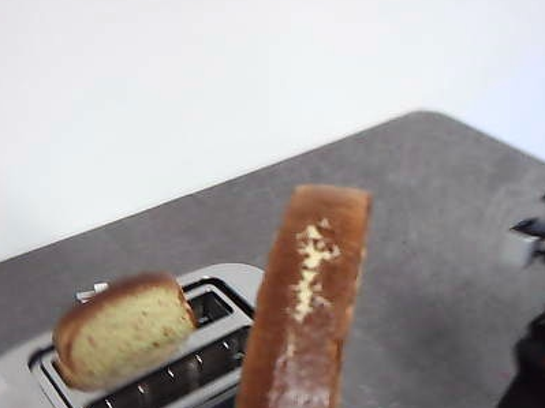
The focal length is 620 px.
Which side of the photo is the bread at column 134, row 324 on, left or right?
1) right
2) left
=> 2)
If the bread at column 134, row 324 were pushed sideways toward the image's middle, would it go right or left?
1) left
2) right
=> 2)
